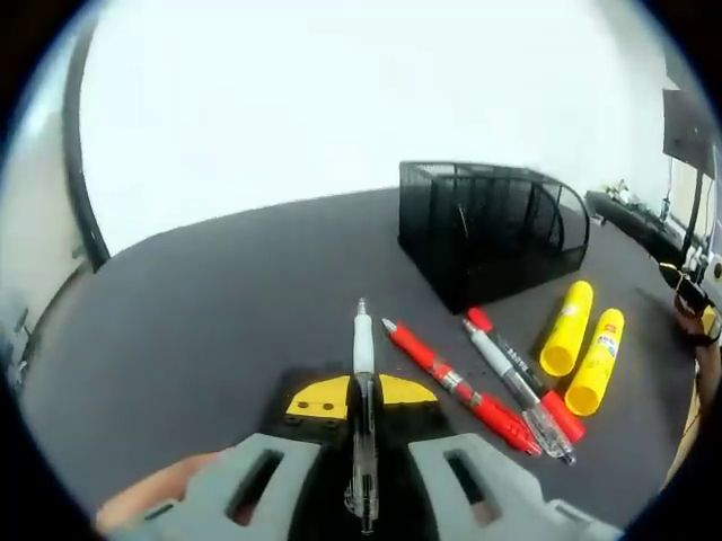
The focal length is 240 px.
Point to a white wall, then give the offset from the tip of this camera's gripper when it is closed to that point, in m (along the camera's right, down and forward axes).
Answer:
(339, 90), offset (-0.053, -0.416, 0.259)

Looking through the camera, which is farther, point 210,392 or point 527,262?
point 527,262

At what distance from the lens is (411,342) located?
0.153 m

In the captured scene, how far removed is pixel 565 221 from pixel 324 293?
493 millimetres

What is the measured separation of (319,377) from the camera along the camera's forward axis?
143 mm

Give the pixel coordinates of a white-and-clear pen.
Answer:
(362,406)

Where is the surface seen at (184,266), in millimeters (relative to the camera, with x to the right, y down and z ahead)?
(-261, -6, 272)

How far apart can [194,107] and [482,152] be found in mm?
705

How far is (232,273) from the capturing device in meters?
0.249

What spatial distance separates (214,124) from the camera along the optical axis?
0.339 metres

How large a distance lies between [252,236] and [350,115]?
0.315 metres

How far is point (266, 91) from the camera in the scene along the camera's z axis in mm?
341

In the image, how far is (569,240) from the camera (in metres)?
0.289

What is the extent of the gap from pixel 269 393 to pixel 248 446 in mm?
93

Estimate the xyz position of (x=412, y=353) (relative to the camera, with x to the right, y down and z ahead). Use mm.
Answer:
(30, 54, 148)

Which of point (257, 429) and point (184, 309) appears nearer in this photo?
point (257, 429)

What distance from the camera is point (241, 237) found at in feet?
1.101

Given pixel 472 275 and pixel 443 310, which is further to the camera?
pixel 443 310

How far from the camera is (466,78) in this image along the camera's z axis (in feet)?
1.361

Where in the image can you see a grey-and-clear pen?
(517, 389)
